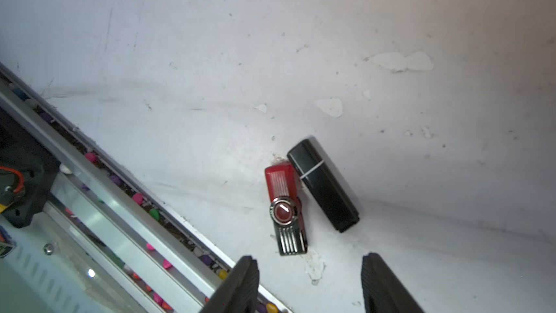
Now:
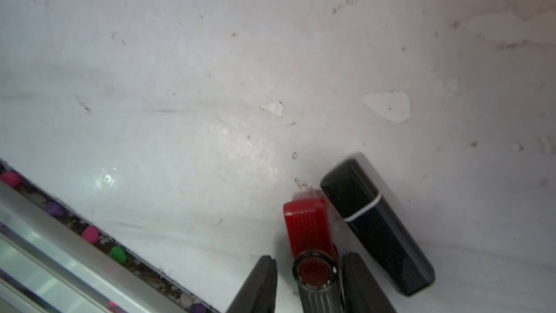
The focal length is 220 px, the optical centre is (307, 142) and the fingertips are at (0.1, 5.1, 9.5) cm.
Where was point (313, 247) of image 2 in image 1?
[282, 196]
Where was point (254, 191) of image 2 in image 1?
[247, 162]
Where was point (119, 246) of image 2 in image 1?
[155, 208]
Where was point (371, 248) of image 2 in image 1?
[317, 197]
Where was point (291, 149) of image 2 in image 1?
[271, 134]
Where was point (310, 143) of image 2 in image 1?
[282, 130]
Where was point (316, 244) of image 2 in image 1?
[283, 194]
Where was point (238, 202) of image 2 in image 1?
[237, 169]
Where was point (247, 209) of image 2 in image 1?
[242, 174]
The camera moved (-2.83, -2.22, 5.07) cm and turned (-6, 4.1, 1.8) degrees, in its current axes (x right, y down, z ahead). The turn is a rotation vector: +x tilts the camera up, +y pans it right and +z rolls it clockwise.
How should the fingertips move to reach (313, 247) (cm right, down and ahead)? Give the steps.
In image 1: (282, 196)
Lens distortion: small
With the camera's turn undone = (282, 196) rotated by (6, -4.1, -1.8) degrees = (268, 174)
Parallax in y = 174 - 247 = -73 px
Pixels from centre = 174 - 142 = 32 px
Depth = (focal length · move down - pixels from centre · move ahead) / parallax = (220 · (-2.22) - 32 · 5.07) / (-73) = (-488.4 - 162.24) / (-73) = -650.64 / (-73) = 8.9 cm
Right of the camera ≈ 0.3 cm
Down from the camera ≈ 4.0 cm
From the fingertips = (right, down, depth) - fingertips = (0.3, 4.0, 8.9) - (0.1, 5.1, 9.5) = (0.2, -1.1, -0.6) cm
Is that point where the fingertips would close? maybe
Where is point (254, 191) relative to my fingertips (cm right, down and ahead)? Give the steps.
In image 1: (247, 162)
Lens distortion: small
With the camera's turn undone = (247, 162) rotated by (6, -4.1, -1.8) degrees = (230, 141)
Parallax in y = 141 - 191 = -50 px
Pixels from centre = 141 - 142 = -1 px
Depth = (focal length · move down - pixels from centre · move ahead) / parallax = (220 · (-2.22) - (-1) · 5.07) / (-50) = (-488.4 - (-5.07)) / (-50) = -483.33 / (-50) = 9.7 cm
Right of the camera ≈ -2.3 cm
Down from the camera ≈ 2.0 cm
From the fingertips = (right, down, depth) - fingertips = (-2.3, 2.0, 9.7) - (0.1, 5.1, 9.5) = (-2.4, -3.1, 0.2) cm
Is that point where the fingertips would close? no
